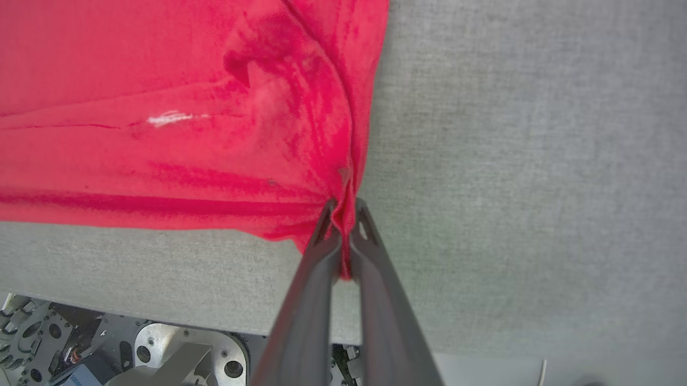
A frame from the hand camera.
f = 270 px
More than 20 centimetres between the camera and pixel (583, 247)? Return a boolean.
False
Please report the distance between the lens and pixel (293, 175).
Roughly 11.4 centimetres from the viewpoint.
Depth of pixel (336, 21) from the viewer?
Somewhere near 10.3 centimetres.
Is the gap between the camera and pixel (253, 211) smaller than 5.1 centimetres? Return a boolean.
False
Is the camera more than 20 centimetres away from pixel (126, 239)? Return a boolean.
False
